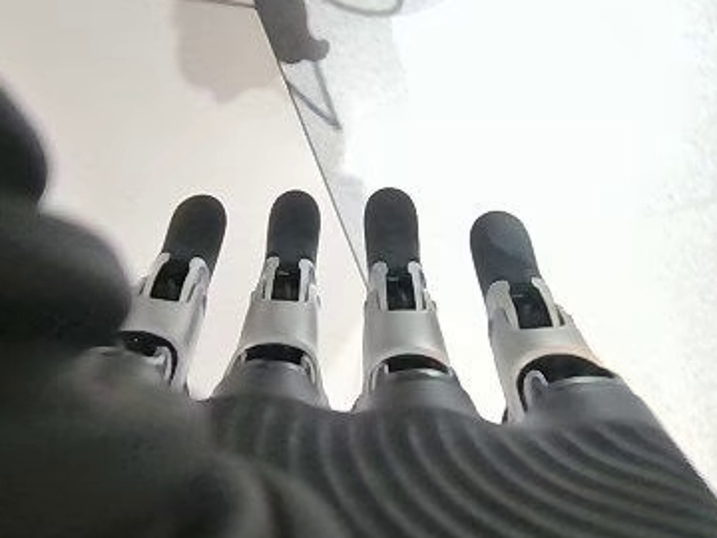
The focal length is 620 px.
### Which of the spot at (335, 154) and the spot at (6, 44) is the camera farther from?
The spot at (335, 154).

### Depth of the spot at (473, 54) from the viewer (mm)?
About 543 mm.

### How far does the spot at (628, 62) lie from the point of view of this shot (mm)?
About 525 mm.

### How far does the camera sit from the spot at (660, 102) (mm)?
About 534 mm.

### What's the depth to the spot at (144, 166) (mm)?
About 265 mm.

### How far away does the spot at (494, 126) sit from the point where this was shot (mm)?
About 561 mm.

